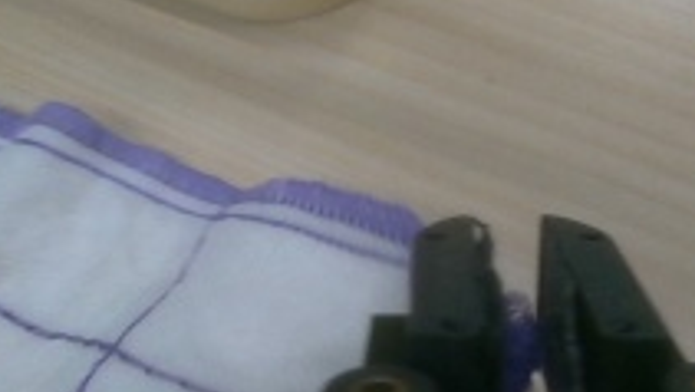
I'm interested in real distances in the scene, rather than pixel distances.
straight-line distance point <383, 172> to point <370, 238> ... 0.017 m
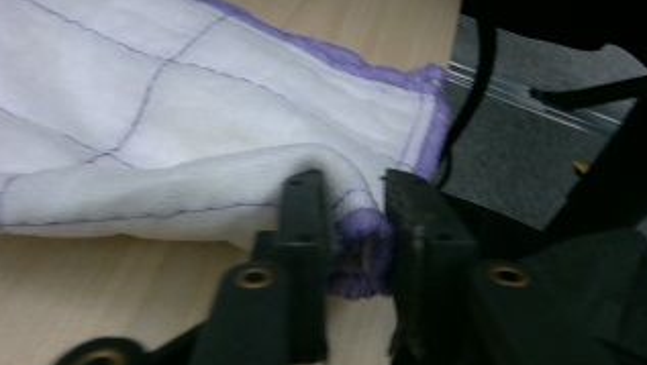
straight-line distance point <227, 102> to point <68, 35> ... 0.061 m
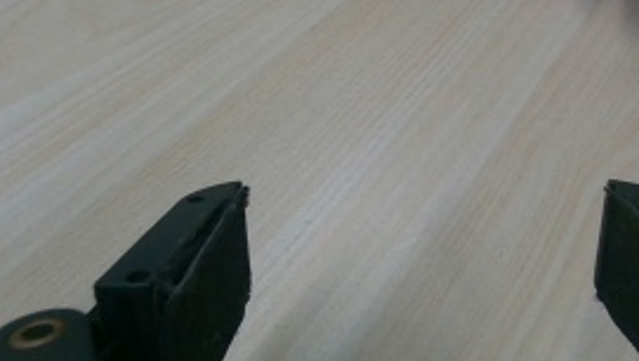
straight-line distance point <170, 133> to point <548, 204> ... 0.117 m
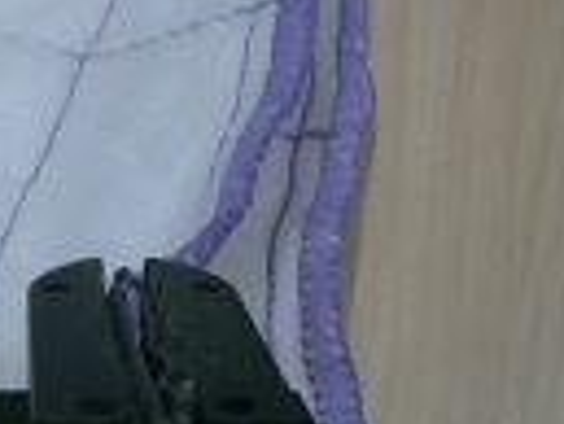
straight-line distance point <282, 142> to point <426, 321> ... 0.040 m
